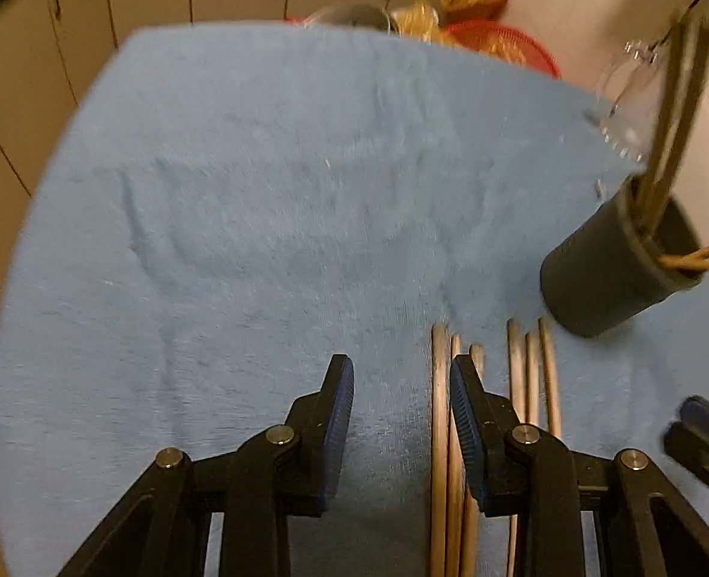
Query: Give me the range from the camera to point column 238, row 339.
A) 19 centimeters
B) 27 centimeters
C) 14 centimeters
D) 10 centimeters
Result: A
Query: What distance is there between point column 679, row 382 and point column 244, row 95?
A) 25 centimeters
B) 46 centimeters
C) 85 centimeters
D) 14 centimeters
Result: B
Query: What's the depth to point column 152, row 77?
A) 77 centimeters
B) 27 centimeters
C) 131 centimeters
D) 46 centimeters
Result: B
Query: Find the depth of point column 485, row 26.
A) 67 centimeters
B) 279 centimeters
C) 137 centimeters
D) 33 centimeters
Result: A
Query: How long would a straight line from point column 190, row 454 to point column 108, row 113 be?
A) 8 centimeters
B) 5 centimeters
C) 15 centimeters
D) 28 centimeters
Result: D
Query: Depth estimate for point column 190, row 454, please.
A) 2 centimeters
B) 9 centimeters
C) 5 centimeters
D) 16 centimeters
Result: D
